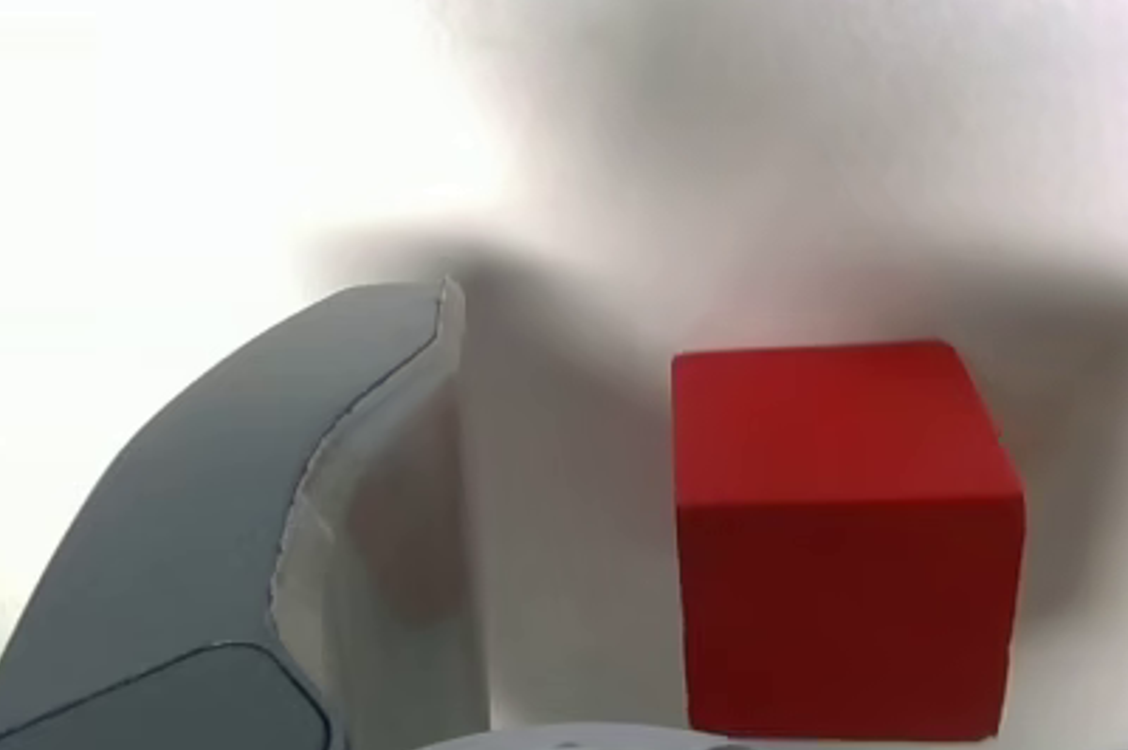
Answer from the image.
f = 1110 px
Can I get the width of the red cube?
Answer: 4.0 centimetres.
